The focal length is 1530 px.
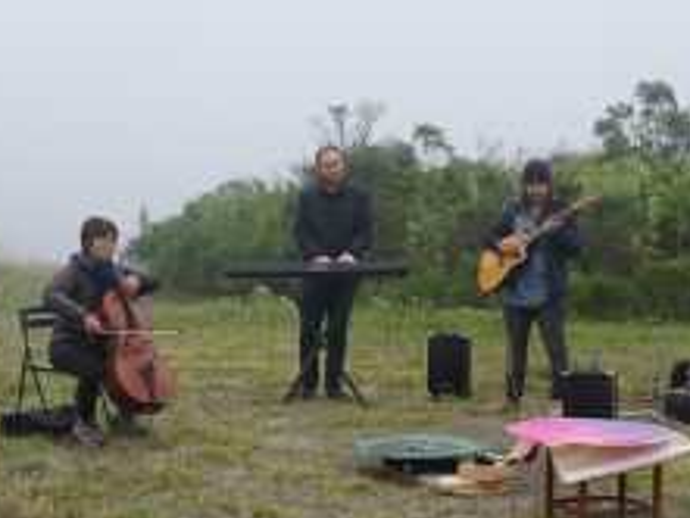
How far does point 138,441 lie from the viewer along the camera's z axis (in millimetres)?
8746

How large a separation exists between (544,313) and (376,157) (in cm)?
1293

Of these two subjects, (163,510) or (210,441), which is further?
(210,441)

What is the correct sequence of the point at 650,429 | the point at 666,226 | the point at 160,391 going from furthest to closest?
1. the point at 666,226
2. the point at 160,391
3. the point at 650,429

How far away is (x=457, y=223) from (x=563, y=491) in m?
13.6

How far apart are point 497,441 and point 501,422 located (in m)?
0.80

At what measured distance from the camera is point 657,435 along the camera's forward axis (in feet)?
21.8

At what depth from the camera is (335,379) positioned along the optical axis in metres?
10.8

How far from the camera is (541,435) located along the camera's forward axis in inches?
263

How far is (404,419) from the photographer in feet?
32.3

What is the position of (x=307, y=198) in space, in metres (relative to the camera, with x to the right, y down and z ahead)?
(-0.26, -0.42, 10.58)

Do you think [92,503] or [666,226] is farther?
[666,226]

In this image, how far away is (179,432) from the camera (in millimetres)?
9100

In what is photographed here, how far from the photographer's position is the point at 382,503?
23.5ft

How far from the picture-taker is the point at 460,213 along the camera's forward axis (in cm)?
2097

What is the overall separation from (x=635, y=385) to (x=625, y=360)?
179 centimetres

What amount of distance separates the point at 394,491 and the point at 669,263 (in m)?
11.2

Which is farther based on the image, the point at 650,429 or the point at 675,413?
the point at 675,413

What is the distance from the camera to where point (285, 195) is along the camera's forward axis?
956 inches

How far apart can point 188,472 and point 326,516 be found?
43.8 inches

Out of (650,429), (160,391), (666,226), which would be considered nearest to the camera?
(650,429)

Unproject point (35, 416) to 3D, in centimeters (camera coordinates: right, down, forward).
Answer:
(-182, 93, 898)

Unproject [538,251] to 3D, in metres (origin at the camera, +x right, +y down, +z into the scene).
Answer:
(1.26, -0.05, 9.95)
